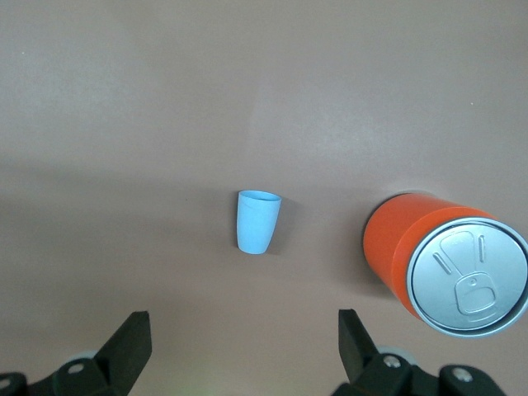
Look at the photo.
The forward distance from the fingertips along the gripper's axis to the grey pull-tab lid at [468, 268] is 24.2 cm.
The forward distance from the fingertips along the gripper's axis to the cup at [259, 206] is 39.9 cm.
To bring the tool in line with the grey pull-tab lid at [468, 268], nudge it right.
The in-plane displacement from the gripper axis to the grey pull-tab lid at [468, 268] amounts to 27.7 cm right and 5.9 cm down.
